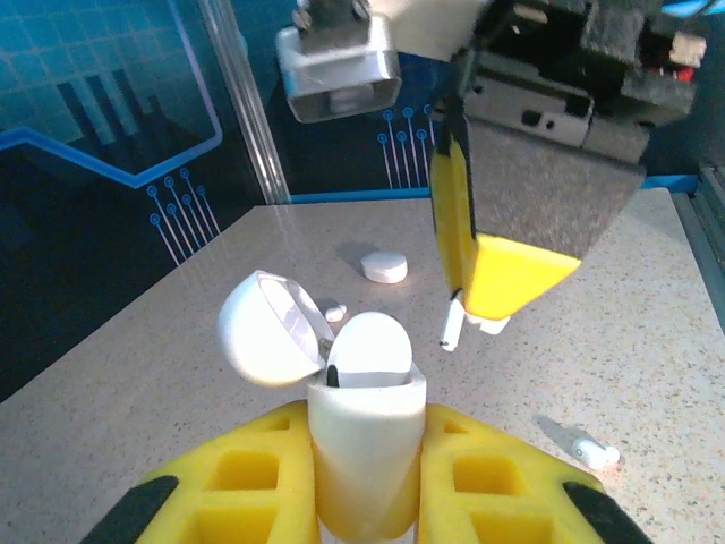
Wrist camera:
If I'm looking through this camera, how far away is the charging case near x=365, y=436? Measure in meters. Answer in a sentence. In camera coordinates, the charging case near x=365, y=436 has a depth of 0.068 meters.
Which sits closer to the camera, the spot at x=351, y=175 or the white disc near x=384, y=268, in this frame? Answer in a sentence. The spot at x=351, y=175 and the white disc near x=384, y=268 differ in depth, and the closer of them is the white disc near x=384, y=268.
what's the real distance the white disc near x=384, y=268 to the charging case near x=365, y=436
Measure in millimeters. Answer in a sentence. From the white disc near x=384, y=268 to the charging case near x=365, y=436 it is 463 millimeters.
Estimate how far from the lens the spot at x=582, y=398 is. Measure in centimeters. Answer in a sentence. The spot at x=582, y=398 has a depth from the camera of 34.0 centimeters.
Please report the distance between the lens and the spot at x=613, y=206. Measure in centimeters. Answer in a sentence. From where the picture was taken, the spot at x=613, y=206 is about 13.6 centimeters away.
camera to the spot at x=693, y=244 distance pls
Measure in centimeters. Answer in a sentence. In this image, the depth of the spot at x=693, y=244 is roughly 49.4 centimeters.
